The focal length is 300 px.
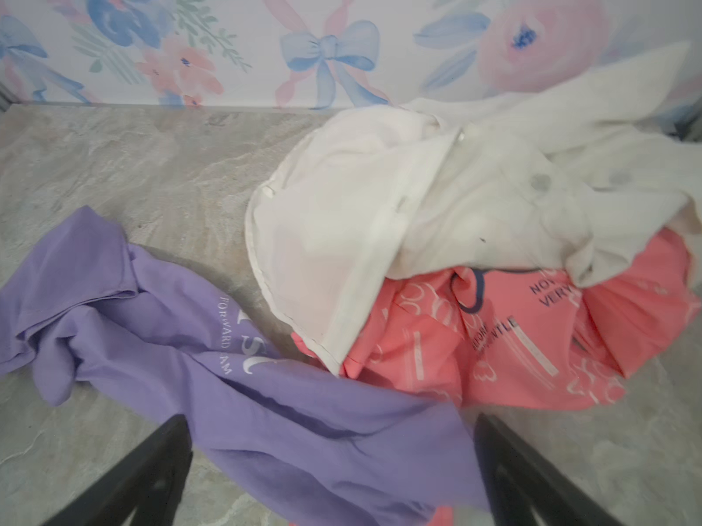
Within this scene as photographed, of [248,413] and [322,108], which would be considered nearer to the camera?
[248,413]

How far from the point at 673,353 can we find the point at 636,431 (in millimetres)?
84

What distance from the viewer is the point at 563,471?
270 mm

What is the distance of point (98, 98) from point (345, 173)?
613 mm

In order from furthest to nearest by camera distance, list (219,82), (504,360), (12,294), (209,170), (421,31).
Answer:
(219,82), (209,170), (421,31), (12,294), (504,360)

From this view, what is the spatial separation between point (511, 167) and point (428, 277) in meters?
0.108

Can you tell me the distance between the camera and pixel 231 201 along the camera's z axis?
1.358 ft

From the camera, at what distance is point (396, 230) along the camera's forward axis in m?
0.242

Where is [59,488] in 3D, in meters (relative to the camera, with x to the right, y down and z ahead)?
(-0.296, 0.215, 0.281)

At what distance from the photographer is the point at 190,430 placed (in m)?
0.273

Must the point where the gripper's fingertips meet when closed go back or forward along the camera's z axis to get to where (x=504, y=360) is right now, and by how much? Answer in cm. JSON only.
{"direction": "forward", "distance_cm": 13.4}

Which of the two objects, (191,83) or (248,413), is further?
(191,83)

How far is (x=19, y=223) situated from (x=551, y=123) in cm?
69.6

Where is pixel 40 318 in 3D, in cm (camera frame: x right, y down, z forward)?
(-31.1, 5.2, 27.8)

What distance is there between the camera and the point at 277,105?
51.2 centimetres

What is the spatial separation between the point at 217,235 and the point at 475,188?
320 millimetres

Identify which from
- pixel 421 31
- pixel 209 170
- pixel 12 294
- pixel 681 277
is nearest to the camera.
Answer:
pixel 681 277

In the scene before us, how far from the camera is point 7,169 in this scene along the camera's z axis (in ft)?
1.541

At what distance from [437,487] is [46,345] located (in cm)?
38.6

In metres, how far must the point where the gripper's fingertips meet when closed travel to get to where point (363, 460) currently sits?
0.183

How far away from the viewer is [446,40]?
0.399 m

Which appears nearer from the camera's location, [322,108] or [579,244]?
[579,244]

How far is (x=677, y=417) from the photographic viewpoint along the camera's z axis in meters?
0.282

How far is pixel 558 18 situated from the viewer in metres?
0.365

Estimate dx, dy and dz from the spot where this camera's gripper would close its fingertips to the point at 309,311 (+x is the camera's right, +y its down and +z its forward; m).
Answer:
(-0.032, -0.009, 0.169)

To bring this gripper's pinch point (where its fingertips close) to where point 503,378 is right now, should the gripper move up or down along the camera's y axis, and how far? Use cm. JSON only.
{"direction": "down", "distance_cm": 3.2}

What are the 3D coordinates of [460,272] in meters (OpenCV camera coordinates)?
(0.095, 0.008, 0.265)
